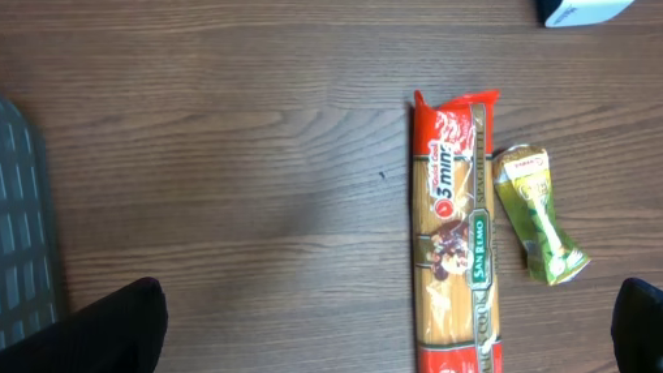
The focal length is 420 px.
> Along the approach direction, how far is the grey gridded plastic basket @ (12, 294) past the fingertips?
13.9 centimetres
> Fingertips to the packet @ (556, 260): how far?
35.2 centimetres
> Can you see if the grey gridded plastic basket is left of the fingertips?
yep
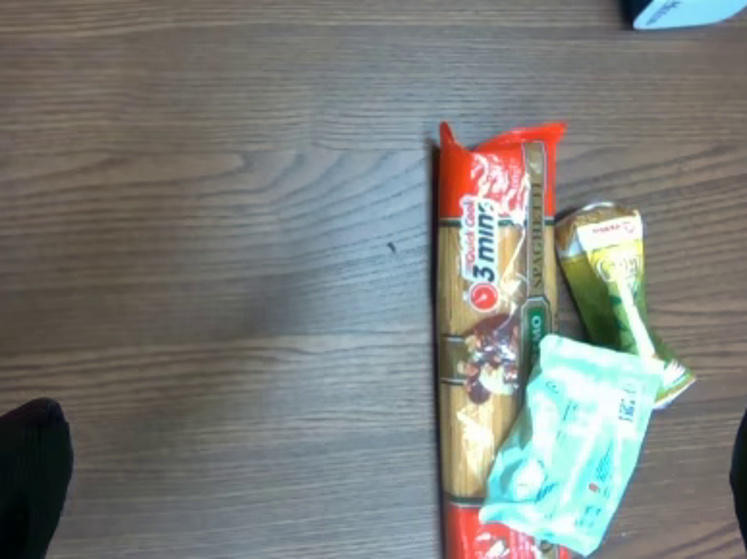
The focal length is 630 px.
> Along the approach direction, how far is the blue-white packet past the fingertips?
20.9 centimetres
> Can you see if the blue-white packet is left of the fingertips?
nope
